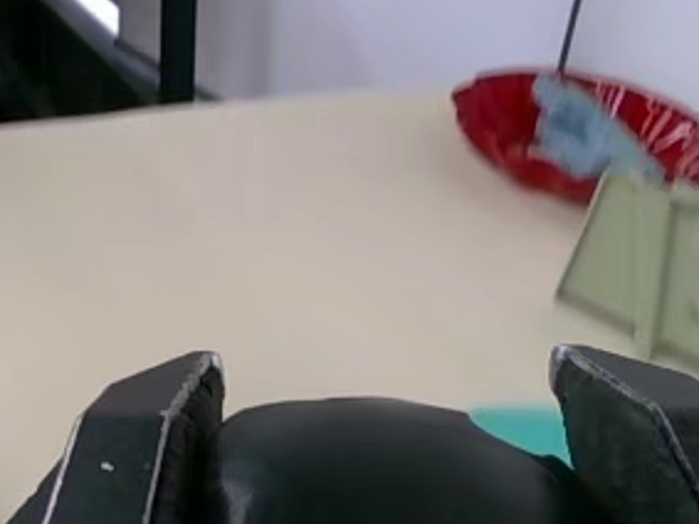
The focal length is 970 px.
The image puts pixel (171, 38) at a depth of 1601 millimeters.
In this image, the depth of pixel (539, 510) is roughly 78 millimeters.
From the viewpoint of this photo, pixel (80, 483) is 69 millimeters away.
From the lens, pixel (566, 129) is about 848 millimeters away.
